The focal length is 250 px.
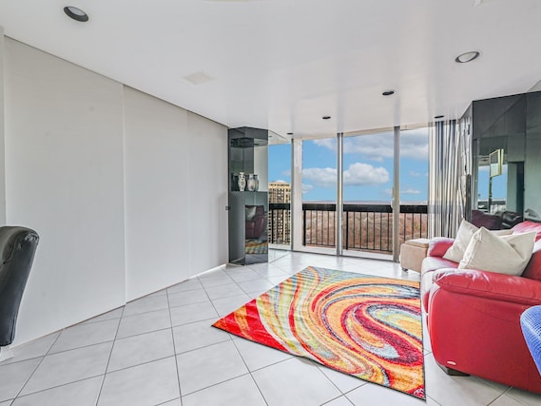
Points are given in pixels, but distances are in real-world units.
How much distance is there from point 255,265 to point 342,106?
2.76 metres

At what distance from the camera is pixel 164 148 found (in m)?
3.21

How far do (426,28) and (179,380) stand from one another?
286 centimetres

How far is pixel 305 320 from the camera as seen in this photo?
2298 mm

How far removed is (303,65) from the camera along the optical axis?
2224 mm

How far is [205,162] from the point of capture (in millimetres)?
3917

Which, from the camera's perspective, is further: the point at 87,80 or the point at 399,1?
the point at 87,80

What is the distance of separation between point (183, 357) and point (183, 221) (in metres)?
1.95

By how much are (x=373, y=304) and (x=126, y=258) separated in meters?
2.67

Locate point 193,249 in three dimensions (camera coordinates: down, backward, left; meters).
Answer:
(0.67, -3.69, 1.10)

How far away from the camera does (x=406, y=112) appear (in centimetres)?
344

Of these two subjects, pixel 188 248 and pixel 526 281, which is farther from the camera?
pixel 188 248

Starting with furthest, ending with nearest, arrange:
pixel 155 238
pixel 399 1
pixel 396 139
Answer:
pixel 396 139, pixel 155 238, pixel 399 1

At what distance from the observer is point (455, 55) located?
6.71ft

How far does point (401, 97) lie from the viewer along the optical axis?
2913mm

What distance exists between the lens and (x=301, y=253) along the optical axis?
508 cm

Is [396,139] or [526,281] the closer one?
[526,281]

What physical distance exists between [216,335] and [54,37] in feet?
8.54

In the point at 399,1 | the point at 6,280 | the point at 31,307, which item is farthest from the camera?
the point at 31,307

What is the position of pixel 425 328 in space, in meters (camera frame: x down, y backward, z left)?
(1.08, -2.13, -1.33)

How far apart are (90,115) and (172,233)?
1.58m

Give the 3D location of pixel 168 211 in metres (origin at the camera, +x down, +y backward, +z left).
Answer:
(0.11, -3.30, 1.29)

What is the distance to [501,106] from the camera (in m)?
2.89
